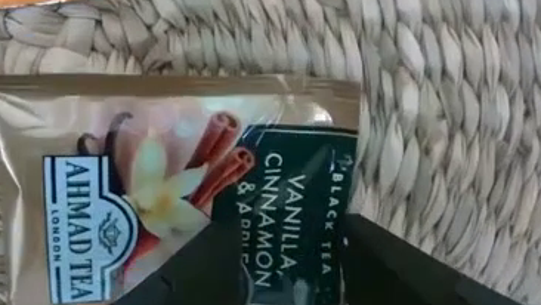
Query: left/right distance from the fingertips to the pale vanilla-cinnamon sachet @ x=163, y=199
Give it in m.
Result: 0.027 meters to the left
